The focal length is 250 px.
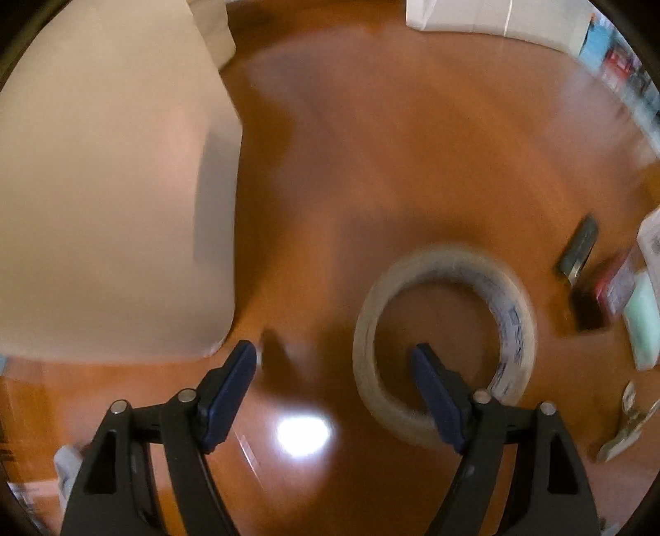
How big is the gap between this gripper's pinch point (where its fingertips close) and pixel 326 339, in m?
0.013

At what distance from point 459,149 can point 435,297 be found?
12.8 cm

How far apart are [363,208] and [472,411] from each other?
5.31 inches

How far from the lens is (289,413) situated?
5.28 inches

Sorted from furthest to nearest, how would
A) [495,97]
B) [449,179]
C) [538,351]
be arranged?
[495,97], [449,179], [538,351]

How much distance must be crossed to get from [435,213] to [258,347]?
0.142 metres

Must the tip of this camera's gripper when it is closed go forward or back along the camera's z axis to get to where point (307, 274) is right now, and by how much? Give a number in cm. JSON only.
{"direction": "forward", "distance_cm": 2.4}

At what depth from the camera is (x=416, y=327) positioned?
0.135 meters

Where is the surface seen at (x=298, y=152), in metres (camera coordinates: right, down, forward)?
(-0.024, -0.099, 0.182)

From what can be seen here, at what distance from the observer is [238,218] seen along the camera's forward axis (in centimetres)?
17.2

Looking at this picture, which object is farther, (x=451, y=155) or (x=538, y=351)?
(x=451, y=155)

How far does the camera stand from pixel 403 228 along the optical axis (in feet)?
0.510

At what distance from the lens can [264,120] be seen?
7.90 inches

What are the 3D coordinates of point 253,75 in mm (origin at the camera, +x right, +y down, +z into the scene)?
(-94, -253, 233)

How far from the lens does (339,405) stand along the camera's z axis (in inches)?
5.22

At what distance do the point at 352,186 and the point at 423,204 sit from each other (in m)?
0.050

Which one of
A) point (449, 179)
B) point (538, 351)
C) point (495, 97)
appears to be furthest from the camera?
point (495, 97)

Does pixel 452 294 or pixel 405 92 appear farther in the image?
pixel 405 92

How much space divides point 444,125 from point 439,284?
0.146 metres

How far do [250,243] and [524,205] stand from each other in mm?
209

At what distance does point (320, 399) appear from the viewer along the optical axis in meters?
0.135

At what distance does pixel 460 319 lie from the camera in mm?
132

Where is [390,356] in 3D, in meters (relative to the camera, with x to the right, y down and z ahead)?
(0.034, 0.043, 0.133)

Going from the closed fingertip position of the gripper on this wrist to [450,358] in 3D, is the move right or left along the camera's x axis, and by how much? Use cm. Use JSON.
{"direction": "right", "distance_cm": 7.0}

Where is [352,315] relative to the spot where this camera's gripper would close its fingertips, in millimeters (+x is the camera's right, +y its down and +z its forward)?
(14, -13, 15)

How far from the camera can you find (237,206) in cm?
17.5

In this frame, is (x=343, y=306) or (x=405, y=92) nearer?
(x=343, y=306)
